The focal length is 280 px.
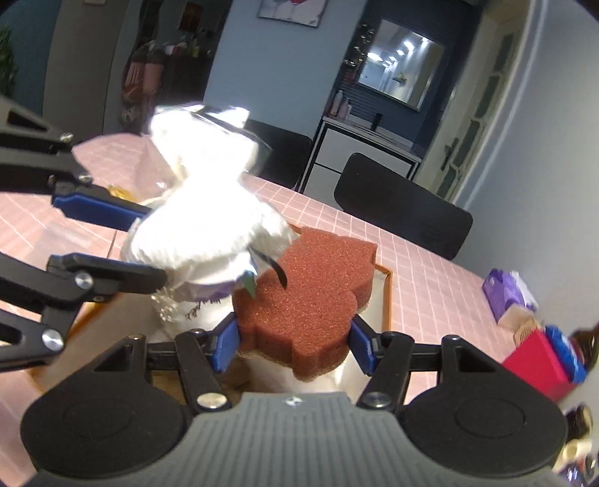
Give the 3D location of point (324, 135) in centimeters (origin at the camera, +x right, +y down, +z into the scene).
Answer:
(21.3, -85.3, 194.0)

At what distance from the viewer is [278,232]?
0.146 meters

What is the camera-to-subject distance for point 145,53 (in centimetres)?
216.9

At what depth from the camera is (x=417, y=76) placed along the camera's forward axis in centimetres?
195.8

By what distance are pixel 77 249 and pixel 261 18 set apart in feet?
6.696

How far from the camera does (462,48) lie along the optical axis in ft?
4.870

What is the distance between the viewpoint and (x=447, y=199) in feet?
5.004

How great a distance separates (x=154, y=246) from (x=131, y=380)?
0.070m

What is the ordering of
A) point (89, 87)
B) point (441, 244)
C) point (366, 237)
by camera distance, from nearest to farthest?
1. point (366, 237)
2. point (441, 244)
3. point (89, 87)

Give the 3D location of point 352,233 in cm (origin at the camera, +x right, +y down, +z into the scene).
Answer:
(13.0, -4.3, 63.2)

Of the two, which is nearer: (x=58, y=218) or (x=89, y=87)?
(x=58, y=218)

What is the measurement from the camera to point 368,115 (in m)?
2.243

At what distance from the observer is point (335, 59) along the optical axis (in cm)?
157.3

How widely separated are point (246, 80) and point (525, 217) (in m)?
1.931

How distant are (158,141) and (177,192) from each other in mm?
36

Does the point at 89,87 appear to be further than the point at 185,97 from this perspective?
No

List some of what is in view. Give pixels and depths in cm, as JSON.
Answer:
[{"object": "reddish-brown shaped sponge", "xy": [311, 296], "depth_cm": 14.8}, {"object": "table", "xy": [412, 262], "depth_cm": 61.4}]

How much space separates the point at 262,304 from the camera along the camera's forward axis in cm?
14.3
